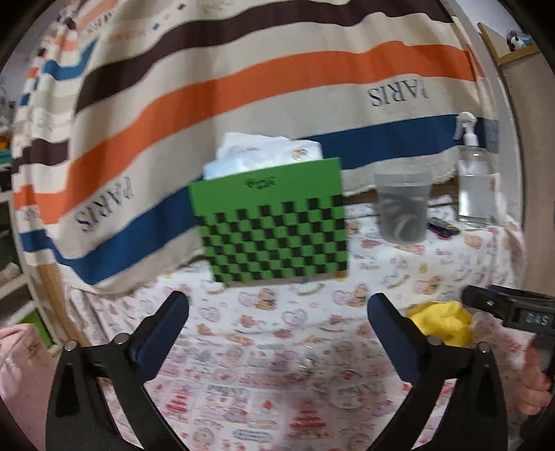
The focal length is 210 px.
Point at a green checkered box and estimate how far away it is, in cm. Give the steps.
Pixel: (272, 223)
Edge pixels: (200, 234), (344, 213)
Apparent size = sqrt((344 - 200)^2 + (234 - 213)^2) = 146 px
Real size: about 17.0 cm
Distance from the camera = focal length * real size / apparent size = 210 * 17.0 / 146 = 24.5 cm
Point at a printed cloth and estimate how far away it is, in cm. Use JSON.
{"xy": [135, 90], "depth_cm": 21.6}
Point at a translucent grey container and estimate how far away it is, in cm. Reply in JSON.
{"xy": [403, 194], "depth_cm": 25.1}
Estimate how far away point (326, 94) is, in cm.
27.4
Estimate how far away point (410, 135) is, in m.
0.274
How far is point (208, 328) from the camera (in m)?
0.315
